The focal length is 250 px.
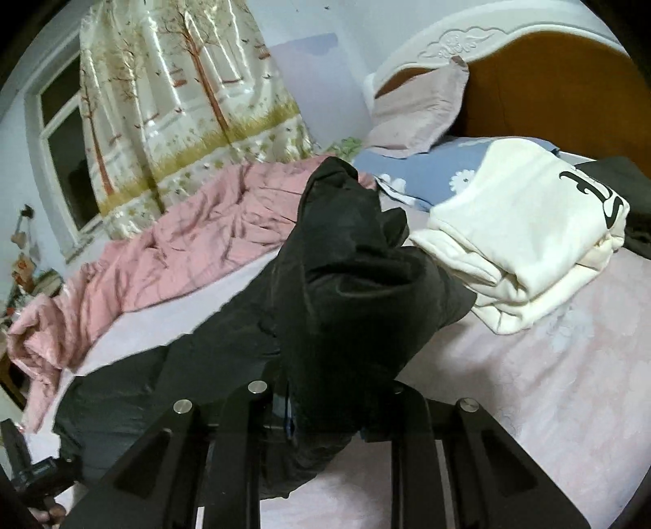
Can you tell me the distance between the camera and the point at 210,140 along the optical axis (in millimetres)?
961

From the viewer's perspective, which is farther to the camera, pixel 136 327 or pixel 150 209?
pixel 150 209

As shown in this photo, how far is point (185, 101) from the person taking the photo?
81.5cm

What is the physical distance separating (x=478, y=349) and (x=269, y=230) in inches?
19.37

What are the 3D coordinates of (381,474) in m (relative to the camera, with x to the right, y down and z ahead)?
(0.041, 0.146, 0.136)

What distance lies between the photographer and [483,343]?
0.190m

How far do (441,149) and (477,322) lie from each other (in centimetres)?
48.4

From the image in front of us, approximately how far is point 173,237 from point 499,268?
2.619 feet

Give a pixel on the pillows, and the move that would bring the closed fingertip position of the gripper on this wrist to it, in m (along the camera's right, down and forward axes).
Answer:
(419,110), offset (0.292, -0.542, 0.485)

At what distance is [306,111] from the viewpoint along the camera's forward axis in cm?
111.3

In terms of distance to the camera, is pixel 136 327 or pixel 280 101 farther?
pixel 280 101

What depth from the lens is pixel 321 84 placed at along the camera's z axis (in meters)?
1.056

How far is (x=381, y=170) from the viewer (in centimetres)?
61.5

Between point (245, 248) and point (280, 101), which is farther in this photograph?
point (280, 101)

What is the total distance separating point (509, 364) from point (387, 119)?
94.3 cm

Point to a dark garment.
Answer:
(627, 195)

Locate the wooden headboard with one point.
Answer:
(549, 90)

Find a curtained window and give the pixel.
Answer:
(183, 102)

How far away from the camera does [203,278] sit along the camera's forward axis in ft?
1.692

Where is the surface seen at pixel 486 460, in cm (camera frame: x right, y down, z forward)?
(4.1, 4.7, 4.0)

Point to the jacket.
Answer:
[346,285]

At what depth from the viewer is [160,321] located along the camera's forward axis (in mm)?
471

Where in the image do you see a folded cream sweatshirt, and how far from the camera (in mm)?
[521, 236], 180 mm
